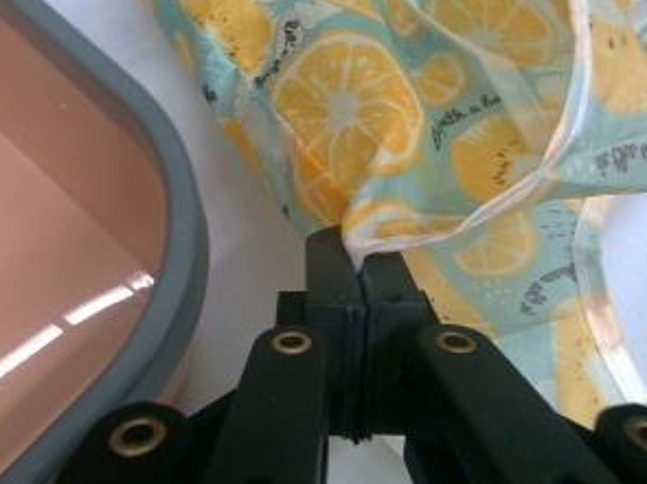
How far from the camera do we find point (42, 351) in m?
0.140

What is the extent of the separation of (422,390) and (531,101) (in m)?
0.096

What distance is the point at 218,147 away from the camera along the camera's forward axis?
0.180 m

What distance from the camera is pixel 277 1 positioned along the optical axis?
15.3 cm

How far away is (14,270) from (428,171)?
13.1 centimetres

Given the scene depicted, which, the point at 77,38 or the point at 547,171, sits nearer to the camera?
the point at 77,38

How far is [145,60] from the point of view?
0.190 meters

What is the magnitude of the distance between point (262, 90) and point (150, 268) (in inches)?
2.64

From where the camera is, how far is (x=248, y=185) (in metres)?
0.176

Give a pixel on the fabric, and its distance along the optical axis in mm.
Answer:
[365,93], 131 mm

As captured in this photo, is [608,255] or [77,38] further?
[608,255]

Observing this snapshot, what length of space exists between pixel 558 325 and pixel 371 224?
66 millimetres

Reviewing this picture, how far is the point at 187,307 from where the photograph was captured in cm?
6.2

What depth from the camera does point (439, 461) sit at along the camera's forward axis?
2.62 inches

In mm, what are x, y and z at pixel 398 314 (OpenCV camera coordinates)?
(12, 12, 81)

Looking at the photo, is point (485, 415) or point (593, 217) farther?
point (593, 217)

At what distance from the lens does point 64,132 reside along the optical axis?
12.2cm

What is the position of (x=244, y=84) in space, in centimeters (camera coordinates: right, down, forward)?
(-2.4, -4.8, 14.2)
